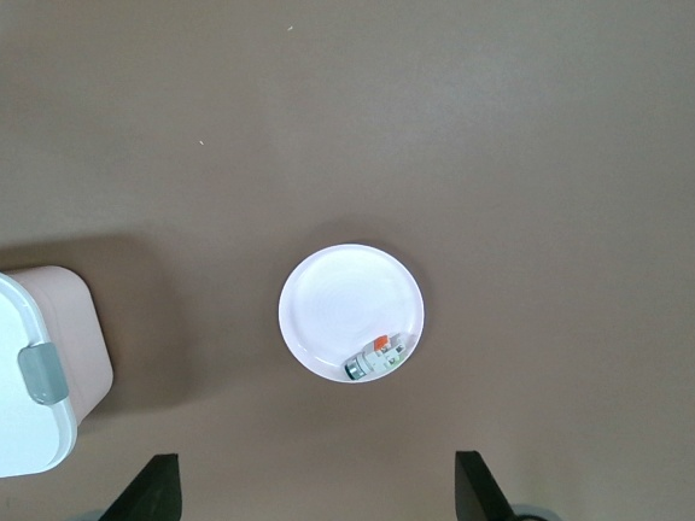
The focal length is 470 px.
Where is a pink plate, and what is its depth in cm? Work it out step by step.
Position in the image: (336, 300)
Endpoints: (279, 313), (424, 313)
Size in pixels = 424 − 279 = 145 px
True size ≈ 18.4 cm
Distance from the camera = focal length × true size / size in pixels = 470 × 18.4 / 145 = 59.6 cm
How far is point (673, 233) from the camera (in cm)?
56.0
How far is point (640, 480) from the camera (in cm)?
65.0
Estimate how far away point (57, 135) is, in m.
0.575
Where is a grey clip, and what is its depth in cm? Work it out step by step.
Position in the image: (41, 373)
Endpoints: (33, 345), (53, 404)
Size in pixels = √((53 − 33)² + (404 − 345)²) = 62 px
True size ≈ 6.5 cm
Distance from the camera = focal length × true size / size in pixels = 470 × 6.5 / 62 = 49.3 cm
